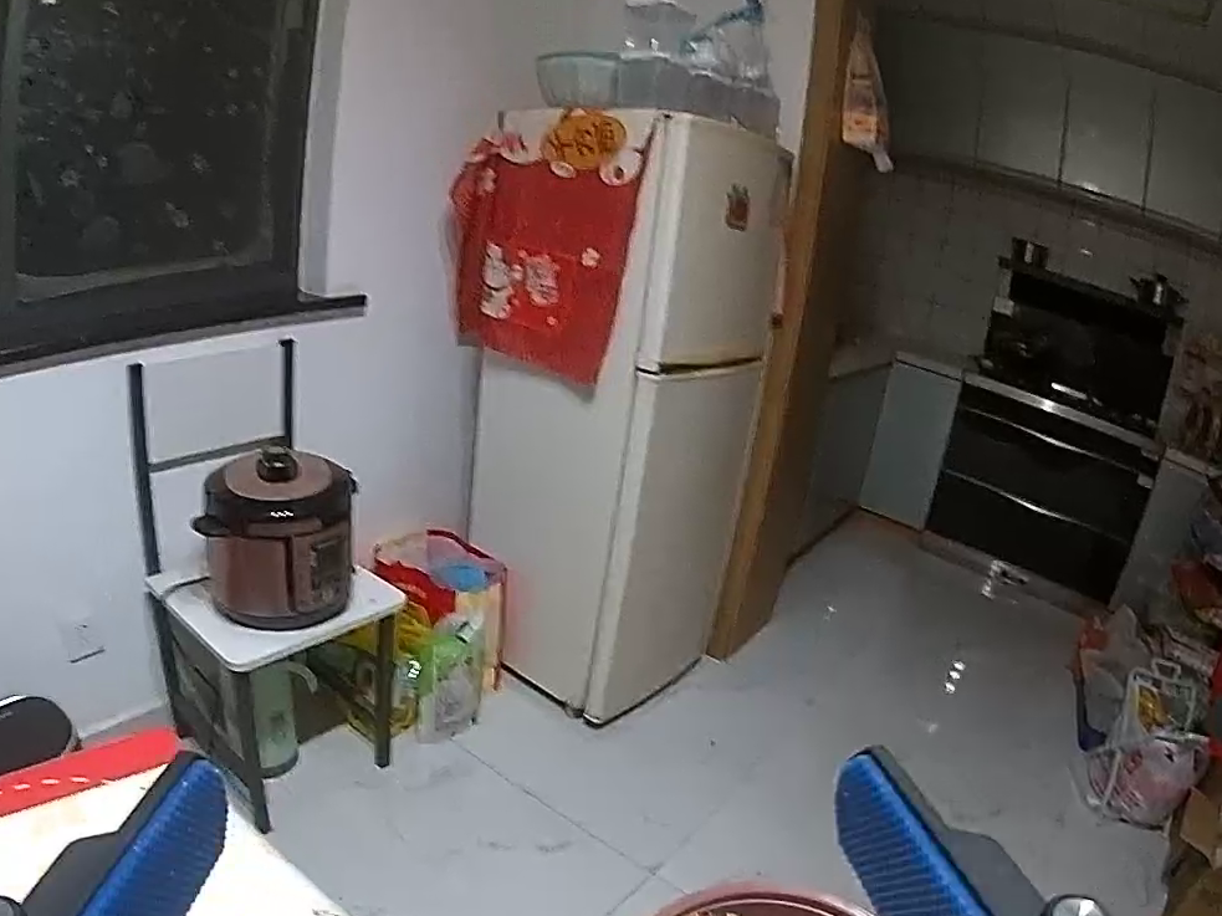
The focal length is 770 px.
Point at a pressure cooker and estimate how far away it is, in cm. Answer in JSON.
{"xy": [274, 521], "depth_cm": 118.4}
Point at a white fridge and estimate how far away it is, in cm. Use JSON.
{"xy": [606, 499], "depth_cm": 157.9}
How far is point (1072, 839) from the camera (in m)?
1.470
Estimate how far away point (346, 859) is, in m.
1.362
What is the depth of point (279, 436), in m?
1.550
